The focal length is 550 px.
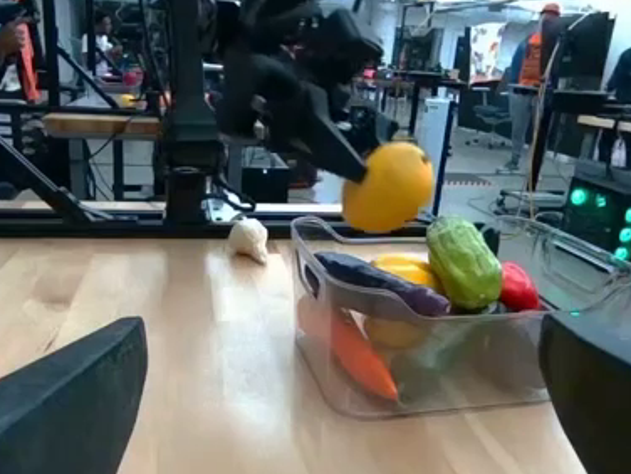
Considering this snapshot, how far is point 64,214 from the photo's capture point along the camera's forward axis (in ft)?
2.345

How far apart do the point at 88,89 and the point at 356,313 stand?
221.8 cm

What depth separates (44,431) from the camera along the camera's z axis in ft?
0.228

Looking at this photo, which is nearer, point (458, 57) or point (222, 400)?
point (222, 400)

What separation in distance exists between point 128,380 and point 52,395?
0.025m

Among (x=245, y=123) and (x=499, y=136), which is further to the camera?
(x=499, y=136)

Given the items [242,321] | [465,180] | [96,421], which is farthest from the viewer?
[465,180]

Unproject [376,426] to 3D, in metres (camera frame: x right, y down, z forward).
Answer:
(0.043, 0.136, 0.389)

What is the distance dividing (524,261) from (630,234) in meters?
3.012

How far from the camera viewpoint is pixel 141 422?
0.365m

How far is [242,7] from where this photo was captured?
0.455m

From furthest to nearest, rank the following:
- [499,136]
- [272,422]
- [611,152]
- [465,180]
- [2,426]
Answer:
[499,136] > [465,180] > [611,152] > [272,422] > [2,426]

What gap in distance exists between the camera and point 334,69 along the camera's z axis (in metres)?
0.449

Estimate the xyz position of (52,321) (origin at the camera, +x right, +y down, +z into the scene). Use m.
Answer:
(-0.245, 0.079, 0.489)

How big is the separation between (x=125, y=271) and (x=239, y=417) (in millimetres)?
304

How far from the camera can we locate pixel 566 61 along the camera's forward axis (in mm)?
4031

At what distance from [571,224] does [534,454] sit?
3.447 meters

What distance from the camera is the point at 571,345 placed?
97 millimetres

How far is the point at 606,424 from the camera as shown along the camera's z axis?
8.8 centimetres

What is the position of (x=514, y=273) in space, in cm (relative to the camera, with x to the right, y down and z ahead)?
(17.7, 3.3, 49.8)

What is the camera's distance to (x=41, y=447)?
0.225 feet

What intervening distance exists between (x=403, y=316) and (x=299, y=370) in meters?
0.126

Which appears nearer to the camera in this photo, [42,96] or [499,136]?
[42,96]
